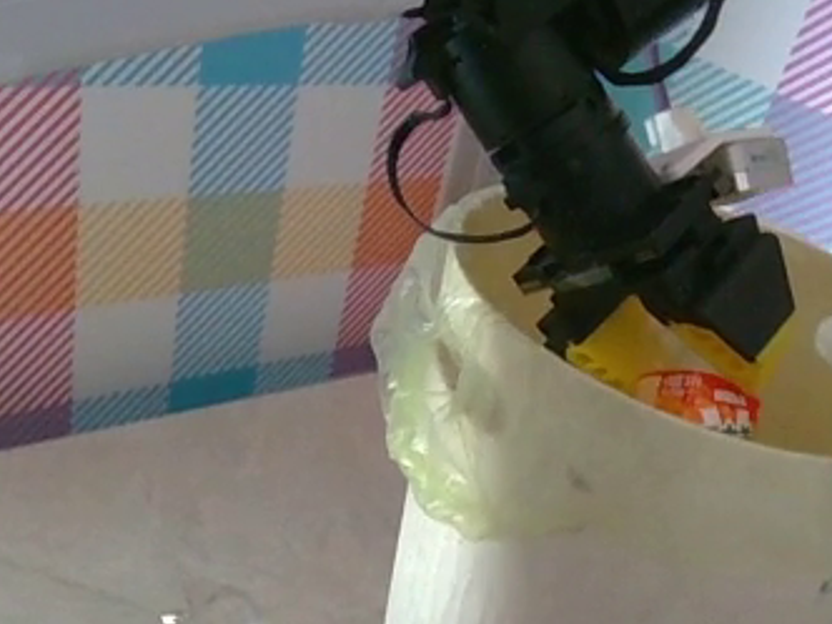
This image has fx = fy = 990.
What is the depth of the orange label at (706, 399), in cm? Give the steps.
Physical size ≈ 5.3 cm
Endpoints: (643, 378), (757, 416)
Apparent size = √((757 − 643)² + (416 − 378)²) = 120 px
Depth = focal length × physical size / apparent size = 990 × 5.3 / 120 = 43.7 cm
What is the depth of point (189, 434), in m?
0.782
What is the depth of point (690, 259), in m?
0.400
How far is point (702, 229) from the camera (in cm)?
40.3
